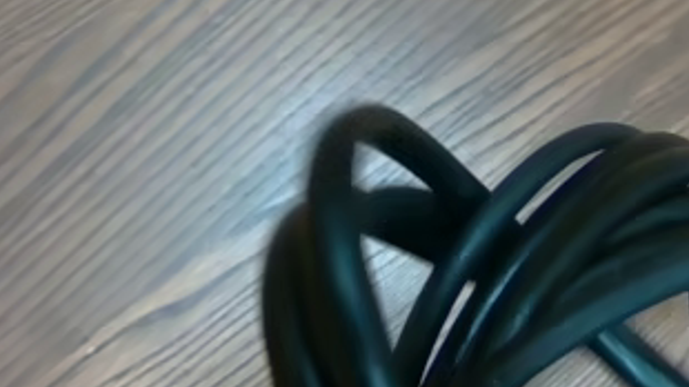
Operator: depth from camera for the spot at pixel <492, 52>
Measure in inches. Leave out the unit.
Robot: 13.4
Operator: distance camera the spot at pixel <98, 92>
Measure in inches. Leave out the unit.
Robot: 13.3
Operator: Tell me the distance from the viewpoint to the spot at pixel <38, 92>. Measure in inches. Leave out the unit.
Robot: 13.3
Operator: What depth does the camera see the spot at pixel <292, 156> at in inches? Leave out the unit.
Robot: 13.0
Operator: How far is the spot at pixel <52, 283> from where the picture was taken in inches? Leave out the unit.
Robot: 12.7
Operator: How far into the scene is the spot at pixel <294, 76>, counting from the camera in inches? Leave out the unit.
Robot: 13.3
